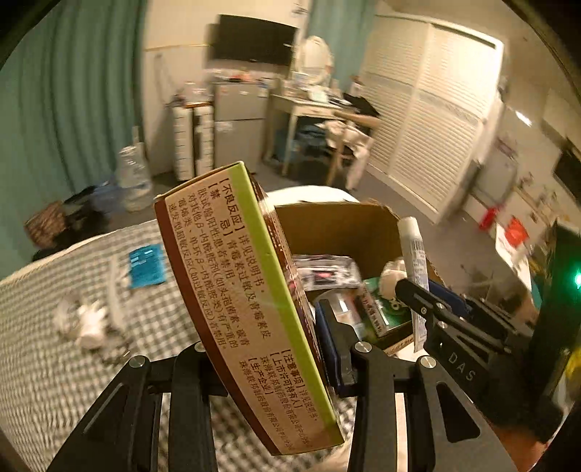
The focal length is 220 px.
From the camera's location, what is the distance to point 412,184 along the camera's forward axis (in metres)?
1.941

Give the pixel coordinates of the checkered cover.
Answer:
(54, 363)

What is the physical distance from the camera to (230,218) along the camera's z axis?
0.059m

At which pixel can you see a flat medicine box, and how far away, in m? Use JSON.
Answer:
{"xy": [240, 291], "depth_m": 0.060}

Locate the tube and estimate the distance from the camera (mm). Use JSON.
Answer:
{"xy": [412, 261], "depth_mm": 146}

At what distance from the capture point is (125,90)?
41.79 inches

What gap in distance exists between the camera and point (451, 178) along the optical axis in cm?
155.1

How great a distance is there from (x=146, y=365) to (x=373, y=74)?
9.042ft

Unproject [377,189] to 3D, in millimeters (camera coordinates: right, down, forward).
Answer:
(944, -587, 2033)

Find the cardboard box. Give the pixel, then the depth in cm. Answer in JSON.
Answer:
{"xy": [338, 225], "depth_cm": 36.6}

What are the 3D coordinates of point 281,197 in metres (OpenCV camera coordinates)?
(-0.001, -0.132, 0.568)

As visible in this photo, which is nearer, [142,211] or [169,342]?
[169,342]

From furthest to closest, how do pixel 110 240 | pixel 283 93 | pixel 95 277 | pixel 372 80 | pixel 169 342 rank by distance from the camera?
pixel 372 80
pixel 283 93
pixel 110 240
pixel 95 277
pixel 169 342

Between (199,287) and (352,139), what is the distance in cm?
167.8

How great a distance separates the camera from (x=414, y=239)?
0.151 m

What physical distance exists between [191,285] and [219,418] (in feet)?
0.901

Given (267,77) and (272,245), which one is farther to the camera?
(267,77)

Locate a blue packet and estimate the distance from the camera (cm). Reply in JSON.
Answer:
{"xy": [145, 265], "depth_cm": 35.3}

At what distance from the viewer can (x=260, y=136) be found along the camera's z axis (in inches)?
63.78

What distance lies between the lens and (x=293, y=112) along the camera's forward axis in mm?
1520

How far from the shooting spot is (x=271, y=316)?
6.0 centimetres

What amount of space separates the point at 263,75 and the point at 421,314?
6.902 ft
